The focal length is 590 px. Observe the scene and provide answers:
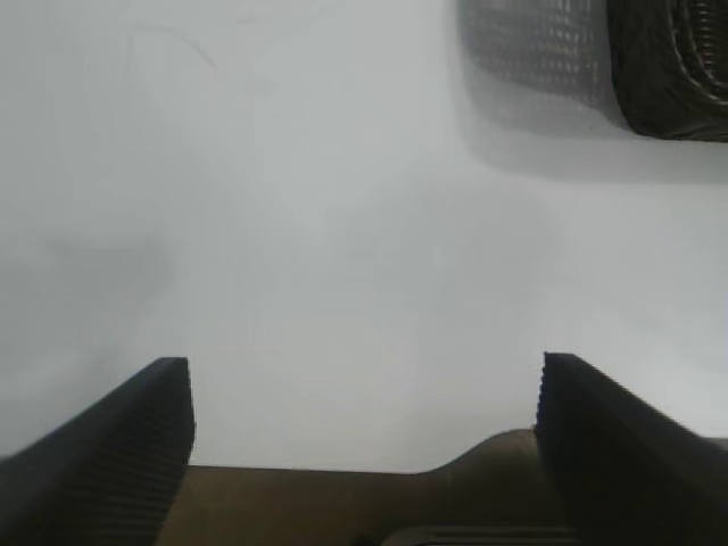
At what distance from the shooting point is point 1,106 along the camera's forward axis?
0.334 meters

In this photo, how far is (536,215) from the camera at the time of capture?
34.5 cm

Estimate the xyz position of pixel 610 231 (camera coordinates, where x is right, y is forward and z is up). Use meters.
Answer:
(0.141, 0.347, 0.016)

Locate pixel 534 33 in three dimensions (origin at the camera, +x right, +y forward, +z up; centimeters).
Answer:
(10.4, 37.7, 14.4)

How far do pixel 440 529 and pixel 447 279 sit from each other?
0.129 meters

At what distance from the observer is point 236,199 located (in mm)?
332

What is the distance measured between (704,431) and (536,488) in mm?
100

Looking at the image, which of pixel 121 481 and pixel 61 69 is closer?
pixel 121 481

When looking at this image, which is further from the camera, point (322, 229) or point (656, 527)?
point (322, 229)

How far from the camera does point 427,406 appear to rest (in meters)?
0.310

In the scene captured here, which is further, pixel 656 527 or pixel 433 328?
pixel 433 328

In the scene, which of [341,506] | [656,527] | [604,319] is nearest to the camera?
[656,527]

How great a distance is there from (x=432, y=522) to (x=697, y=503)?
0.245 metres

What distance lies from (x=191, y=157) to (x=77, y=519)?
0.931 ft

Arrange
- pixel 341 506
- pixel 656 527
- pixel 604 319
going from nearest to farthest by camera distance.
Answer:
pixel 656 527 < pixel 341 506 < pixel 604 319

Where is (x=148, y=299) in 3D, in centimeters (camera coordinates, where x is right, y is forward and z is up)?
(-11.8, 31.2, -2.2)

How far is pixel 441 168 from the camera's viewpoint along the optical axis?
34.8cm

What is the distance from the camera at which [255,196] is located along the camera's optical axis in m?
0.333

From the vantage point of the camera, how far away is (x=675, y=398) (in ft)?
1.061

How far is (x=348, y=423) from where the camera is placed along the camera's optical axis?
0.999ft

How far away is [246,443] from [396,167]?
0.173 metres

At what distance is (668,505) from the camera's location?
7.9cm

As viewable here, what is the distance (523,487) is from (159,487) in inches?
9.56
